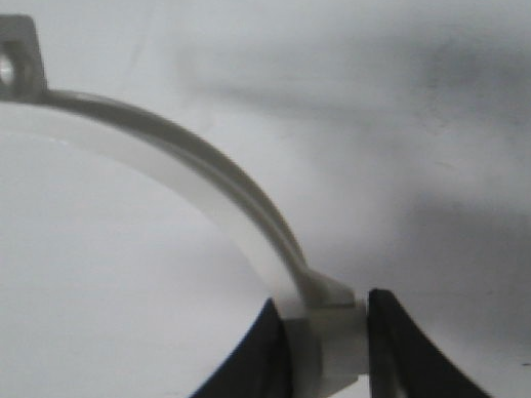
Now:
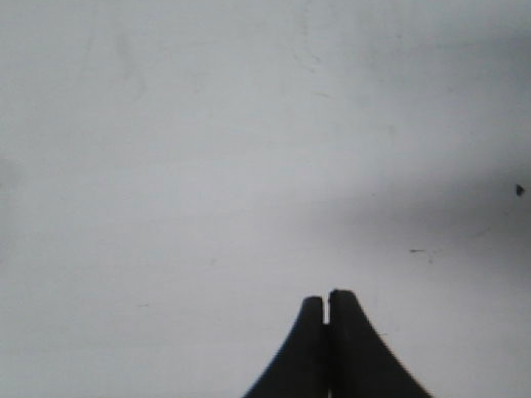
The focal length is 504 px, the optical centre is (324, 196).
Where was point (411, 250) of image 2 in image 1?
[521, 367]
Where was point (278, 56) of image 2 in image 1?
[392, 112]
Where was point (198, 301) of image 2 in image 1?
hidden
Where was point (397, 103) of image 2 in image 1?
out of view
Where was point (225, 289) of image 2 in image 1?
hidden
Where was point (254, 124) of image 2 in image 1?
[347, 193]
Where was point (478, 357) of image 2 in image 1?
out of view
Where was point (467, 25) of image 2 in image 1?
out of view
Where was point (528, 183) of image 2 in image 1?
out of view
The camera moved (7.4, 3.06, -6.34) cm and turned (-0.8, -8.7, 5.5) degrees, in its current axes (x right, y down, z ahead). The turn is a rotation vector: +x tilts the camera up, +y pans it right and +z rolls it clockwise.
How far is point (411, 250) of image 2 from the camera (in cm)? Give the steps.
In image 1: (521, 367)
Lens distortion: small
With the camera's turn undone = (521, 367) rotated by (0.8, 8.7, -5.5) degrees = (631, 347)
Shift in x = 631 − 411 = 220 px
Pixels from centre = 631 − 324 = 307 px
Depth = (focal length × move right − pixels from centre × move ahead) ÷ shift = (504 × 7.4 − 307 × (-6.34)) ÷ 220 = (3729.6 − (-1946.38)) ÷ 220 = 5675.98 ÷ 220 = 25.8 cm
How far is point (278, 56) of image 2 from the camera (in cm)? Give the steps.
In image 1: (392, 112)
Lens distortion: small
With the camera's turn undone = (392, 112) rotated by (0.8, 8.7, -5.5) degrees = (463, 92)
Shift in x = 463 − 278 = 185 px
Pixels from centre = 463 − 324 = 139 px
Depth = (focal length × move right − pixels from centre × move ahead) ÷ shift = (504 × 7.4 − 139 × (-6.34)) ÷ 185 = (3729.6 − (-881.26)) ÷ 185 = 4610.86 ÷ 185 = 24.9 cm
